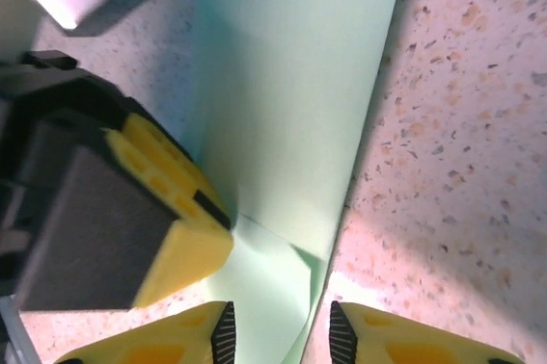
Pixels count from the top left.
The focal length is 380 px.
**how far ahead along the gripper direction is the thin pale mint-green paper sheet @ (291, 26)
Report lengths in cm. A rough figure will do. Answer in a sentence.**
Along where the gripper points, the separation between its tips and the thin pale mint-green paper sheet @ (291, 26) is 8cm.

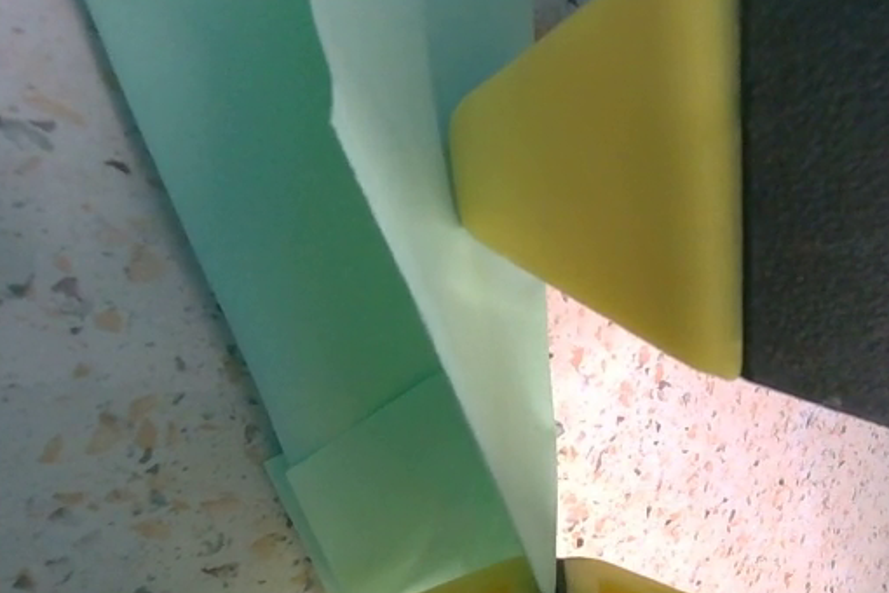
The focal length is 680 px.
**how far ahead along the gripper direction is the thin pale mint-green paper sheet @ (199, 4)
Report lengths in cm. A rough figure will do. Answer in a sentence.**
Along where the gripper points, the separation between its tips and the thin pale mint-green paper sheet @ (199, 4) is 2cm.

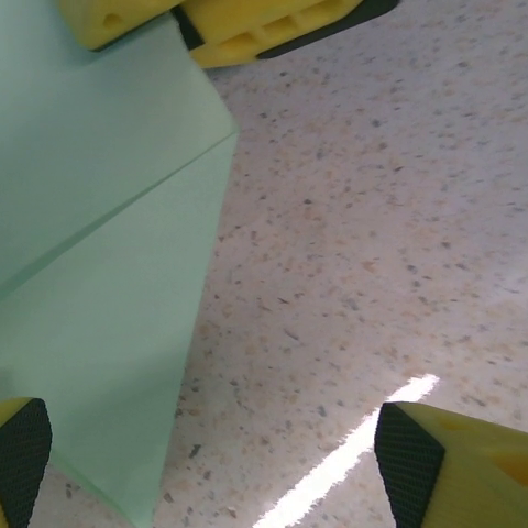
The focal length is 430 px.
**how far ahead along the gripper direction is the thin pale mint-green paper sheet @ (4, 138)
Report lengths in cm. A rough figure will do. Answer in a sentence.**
Along where the gripper points, the separation between its tips and the thin pale mint-green paper sheet @ (4, 138) is 5cm.

